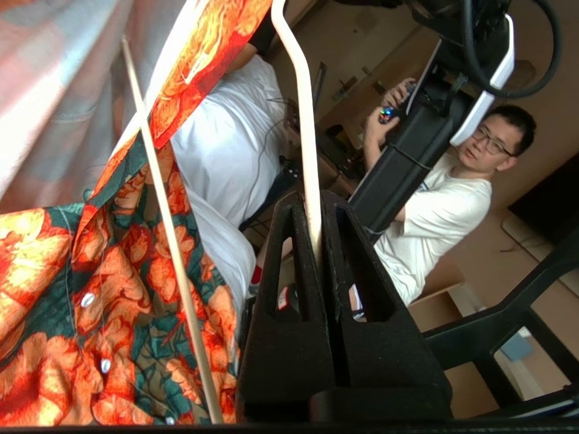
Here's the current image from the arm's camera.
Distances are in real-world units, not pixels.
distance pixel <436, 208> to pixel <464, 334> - 107 centimetres
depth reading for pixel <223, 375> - 52 centimetres
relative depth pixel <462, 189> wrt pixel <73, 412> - 95 centimetres
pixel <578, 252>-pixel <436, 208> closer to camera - pixel <578, 252>
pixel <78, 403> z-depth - 34 centimetres
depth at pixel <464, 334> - 30 centimetres
